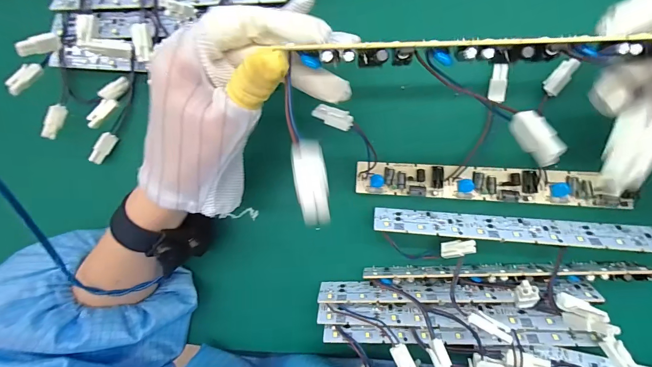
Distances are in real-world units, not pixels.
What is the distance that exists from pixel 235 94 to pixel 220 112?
11mm

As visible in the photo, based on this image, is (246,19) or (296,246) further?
(296,246)

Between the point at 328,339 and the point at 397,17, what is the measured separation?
0.25 meters

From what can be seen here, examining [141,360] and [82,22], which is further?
[141,360]

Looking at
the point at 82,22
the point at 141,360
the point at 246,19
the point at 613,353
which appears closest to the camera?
the point at 246,19

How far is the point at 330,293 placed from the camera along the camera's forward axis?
10.13 inches

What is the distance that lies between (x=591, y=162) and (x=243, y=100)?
0.24 m

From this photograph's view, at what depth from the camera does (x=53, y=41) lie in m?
0.25

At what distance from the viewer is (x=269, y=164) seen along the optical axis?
293 millimetres

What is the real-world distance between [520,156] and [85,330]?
0.31 metres

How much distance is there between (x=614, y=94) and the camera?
0.17 meters

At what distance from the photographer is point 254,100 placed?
0.17m

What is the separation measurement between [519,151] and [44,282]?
338 millimetres

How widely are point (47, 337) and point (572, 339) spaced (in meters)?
0.34

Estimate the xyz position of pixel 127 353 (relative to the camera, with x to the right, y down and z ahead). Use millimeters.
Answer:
(-154, 132, 273)

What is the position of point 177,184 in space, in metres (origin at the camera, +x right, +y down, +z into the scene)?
(-0.081, 0.000, 0.190)

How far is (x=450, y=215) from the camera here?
0.822 feet

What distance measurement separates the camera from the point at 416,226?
0.24 m

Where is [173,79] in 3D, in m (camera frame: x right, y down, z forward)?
(-0.074, -0.051, 0.166)

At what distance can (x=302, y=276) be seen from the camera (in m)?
0.31

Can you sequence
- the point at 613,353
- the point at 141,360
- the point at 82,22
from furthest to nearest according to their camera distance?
the point at 141,360 → the point at 82,22 → the point at 613,353

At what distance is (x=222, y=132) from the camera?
0.17 m
